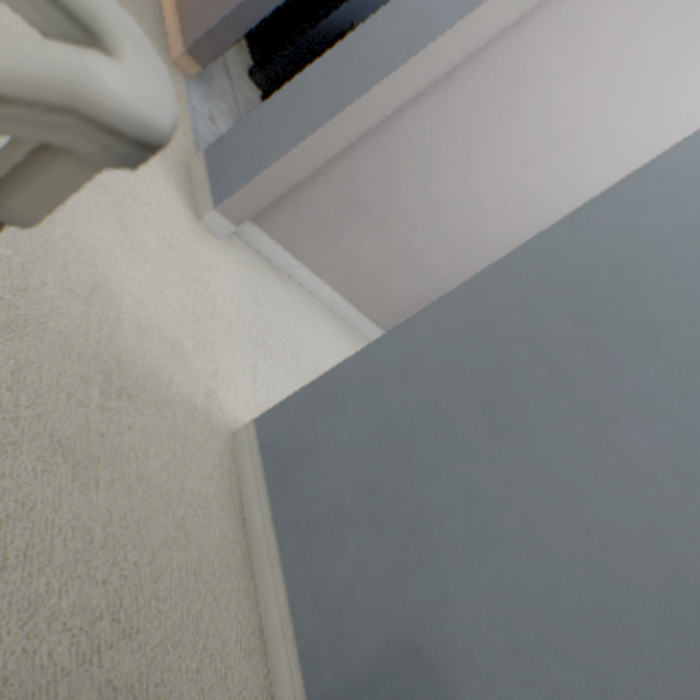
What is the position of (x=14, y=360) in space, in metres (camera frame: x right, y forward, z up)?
(-0.65, 1.40, -0.02)

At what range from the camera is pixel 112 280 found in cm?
184

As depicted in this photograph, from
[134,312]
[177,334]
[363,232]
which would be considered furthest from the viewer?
[363,232]

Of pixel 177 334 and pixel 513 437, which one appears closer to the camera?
pixel 513 437

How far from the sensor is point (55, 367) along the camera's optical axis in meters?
1.49

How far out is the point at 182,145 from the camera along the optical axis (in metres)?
2.75

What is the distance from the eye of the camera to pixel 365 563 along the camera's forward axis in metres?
1.51

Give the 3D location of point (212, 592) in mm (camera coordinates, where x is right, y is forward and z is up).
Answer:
(-286, 1521, -508)

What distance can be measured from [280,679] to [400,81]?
175 cm

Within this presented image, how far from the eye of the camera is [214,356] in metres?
2.06

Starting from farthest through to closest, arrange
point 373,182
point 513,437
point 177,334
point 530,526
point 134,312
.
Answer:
point 373,182
point 177,334
point 134,312
point 513,437
point 530,526

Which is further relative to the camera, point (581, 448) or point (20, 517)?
point (581, 448)

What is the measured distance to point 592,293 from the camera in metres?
1.47

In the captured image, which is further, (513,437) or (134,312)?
(134,312)

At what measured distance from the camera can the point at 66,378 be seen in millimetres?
1500

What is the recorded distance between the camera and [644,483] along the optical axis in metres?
1.25

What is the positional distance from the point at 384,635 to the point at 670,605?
55 centimetres

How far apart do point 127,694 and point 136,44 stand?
3.58ft

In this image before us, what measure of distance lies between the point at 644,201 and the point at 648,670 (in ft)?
3.05

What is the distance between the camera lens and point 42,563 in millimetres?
1214

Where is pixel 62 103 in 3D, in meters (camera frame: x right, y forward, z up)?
(-0.16, 0.40, 0.14)

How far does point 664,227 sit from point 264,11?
2.35 meters

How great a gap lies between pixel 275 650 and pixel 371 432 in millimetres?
510
